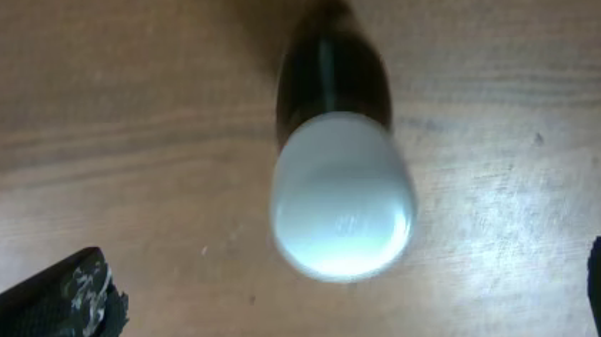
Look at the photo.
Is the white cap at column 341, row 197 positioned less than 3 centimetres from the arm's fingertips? Yes.
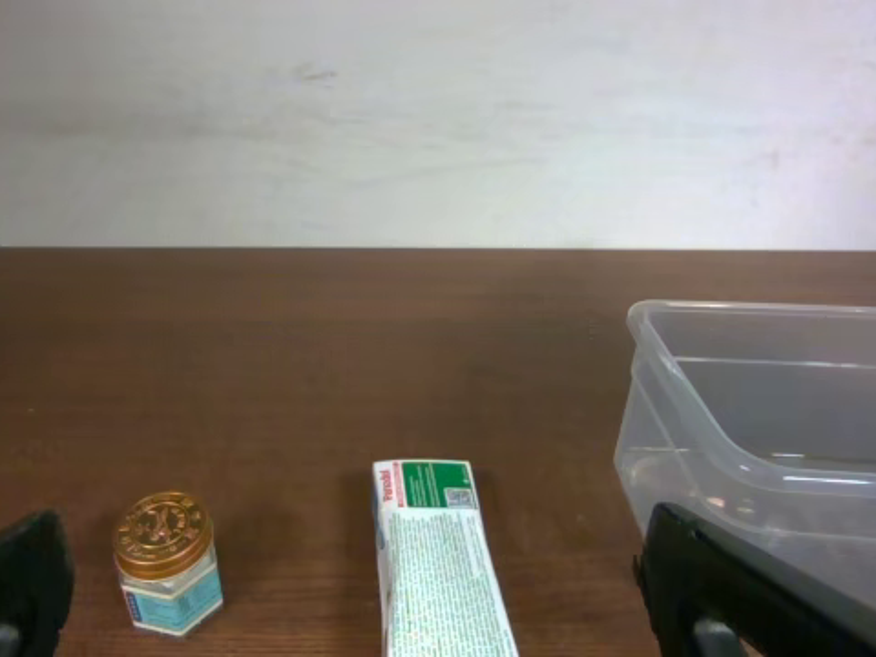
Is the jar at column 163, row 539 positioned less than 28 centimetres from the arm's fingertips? Yes.
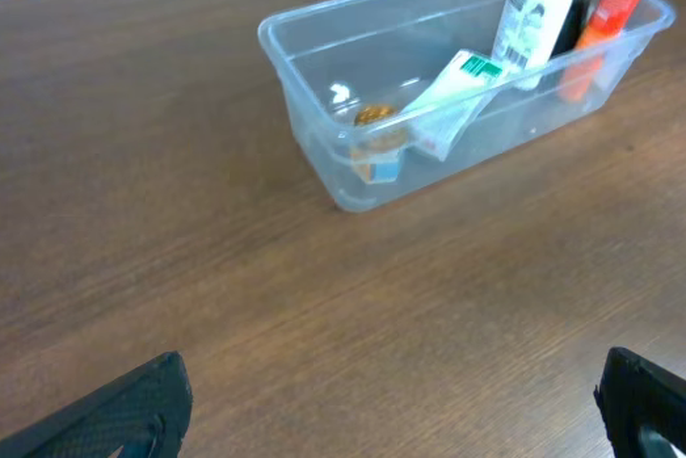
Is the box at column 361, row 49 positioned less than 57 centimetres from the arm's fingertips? Yes.
